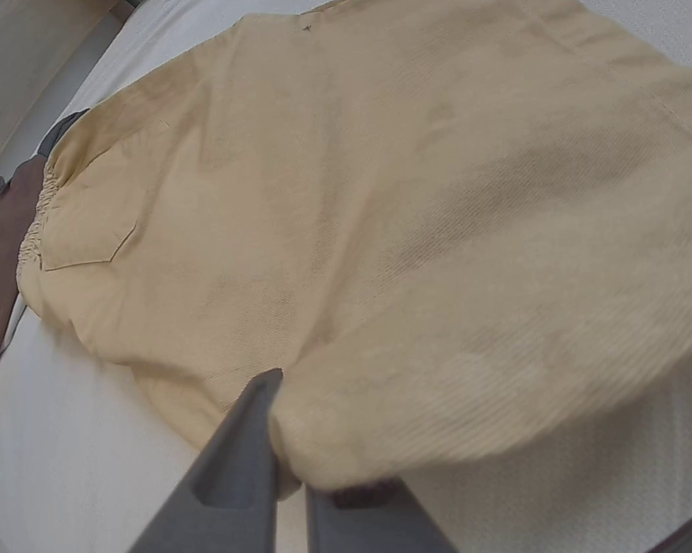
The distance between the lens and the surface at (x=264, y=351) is 11.6 cm.
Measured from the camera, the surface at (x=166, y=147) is 19.6 cm away.
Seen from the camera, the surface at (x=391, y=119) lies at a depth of 14.2 cm.
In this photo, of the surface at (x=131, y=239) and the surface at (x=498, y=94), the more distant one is the surface at (x=131, y=239).
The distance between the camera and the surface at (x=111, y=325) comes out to 14.5 cm.
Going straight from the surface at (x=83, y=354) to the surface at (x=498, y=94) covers 29.6 cm.
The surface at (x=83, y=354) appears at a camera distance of 20.9 cm.
